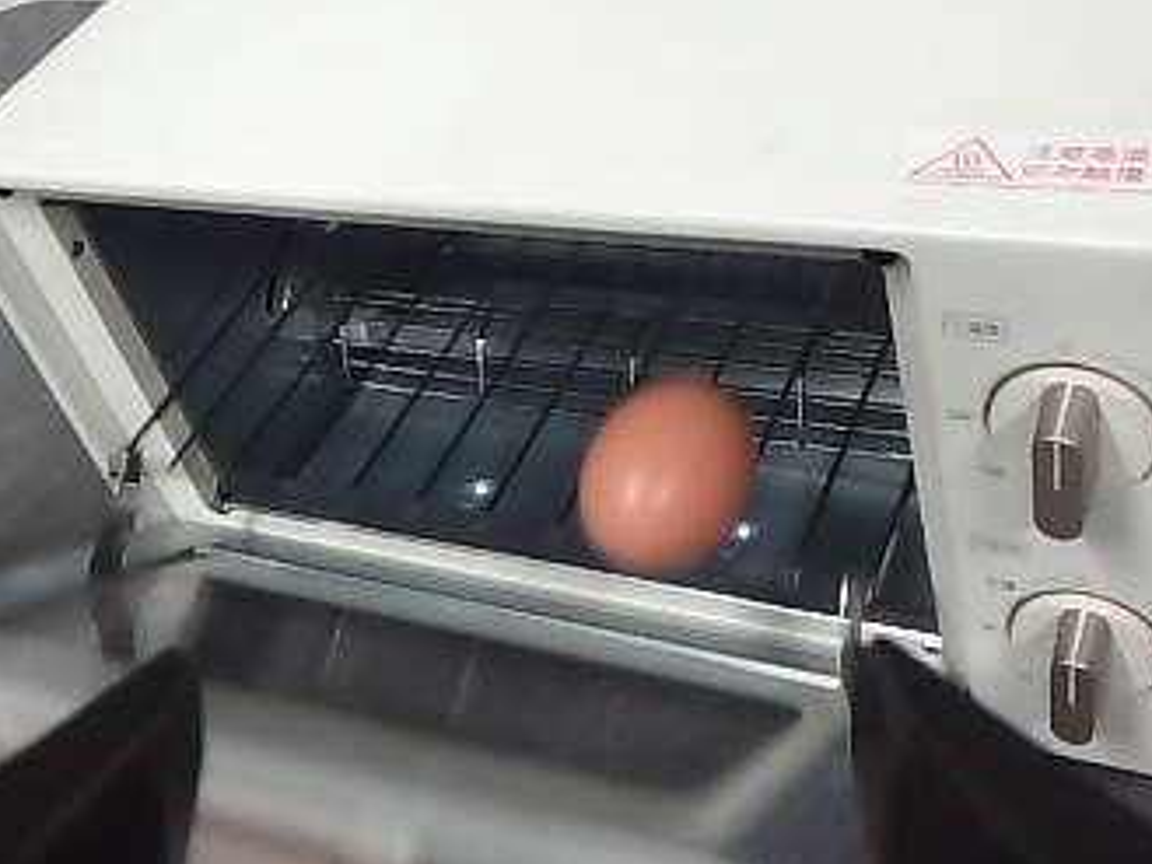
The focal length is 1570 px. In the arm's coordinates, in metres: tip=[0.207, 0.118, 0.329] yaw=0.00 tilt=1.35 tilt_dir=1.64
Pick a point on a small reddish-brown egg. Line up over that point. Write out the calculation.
Small reddish-brown egg: pixel (667, 473)
Where the gripper would land: below the picture
Error right in the picture: about -0.016 m
Error up in the picture: about 0.252 m
Picture right, in the arm's axes = (cos(yaw), sin(yaw)) = (cos(0.00), sin(0.00)) = (1.000, 0.000)
Picture up, in the arm's axes = (-sin(yaw), cos(yaw)) = (0.000, 1.000)
Move = error right * picture right + error up * picture up = -0.016 * (1.000, 0.000) + 0.252 * (0.000, 1.000) = (-0.016, 0.252) m
New position = tip + move = (0.207, 0.118) + (-0.016, 0.252) = (0.191, 0.370) m
Length of the move = sqrt((-0.016)^2 + 0.252^2) = 0.253 m
Lined up before the move (within 0.02 m)? 0.253 >= 0.02, so no
